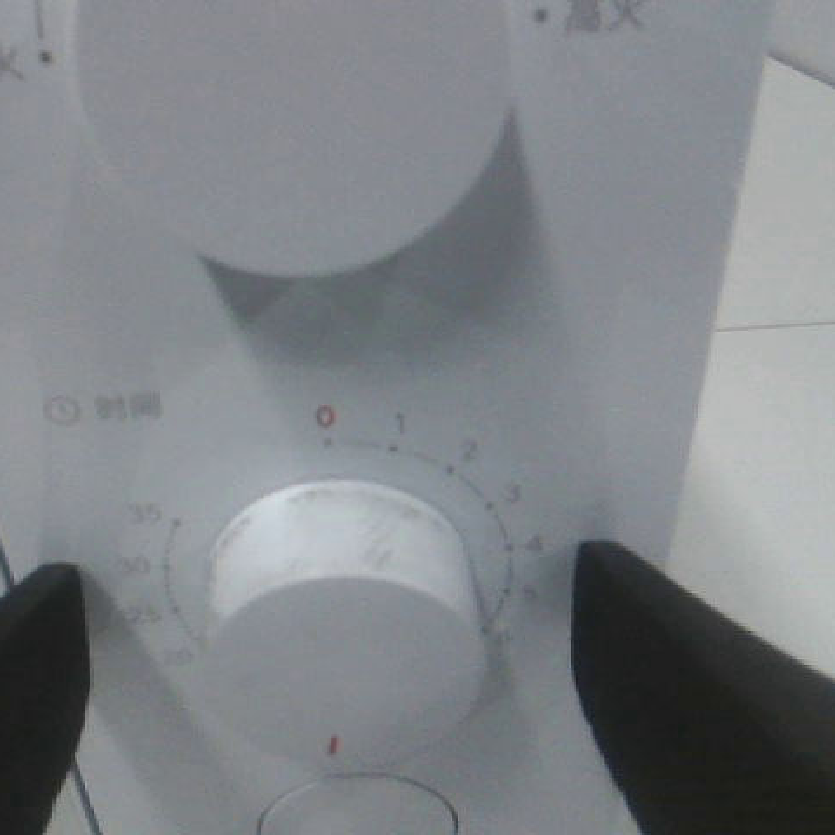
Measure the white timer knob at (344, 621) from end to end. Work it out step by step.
True span ≈ 3.9 cm
Endpoints: (344, 480), (344, 761)
Apparent span = 761 - 480 = 281 px
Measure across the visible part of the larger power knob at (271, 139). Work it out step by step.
True span ≈ 3.4 cm
Endpoints: (98, 139), (496, 139)
Apparent span = 496 - 98 = 398 px
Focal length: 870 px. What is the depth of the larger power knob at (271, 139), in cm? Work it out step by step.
Distance = focal length · true span / apparent span = 870 · 3.4 / 398 = 7.4 cm
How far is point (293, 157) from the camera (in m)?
0.076
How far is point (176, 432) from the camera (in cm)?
10.8
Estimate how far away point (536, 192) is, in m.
0.095
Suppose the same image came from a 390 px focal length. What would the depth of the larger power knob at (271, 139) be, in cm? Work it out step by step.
Distance = focal length · true span / apparent span = 390 · 3.4 / 398 = 3.3 cm
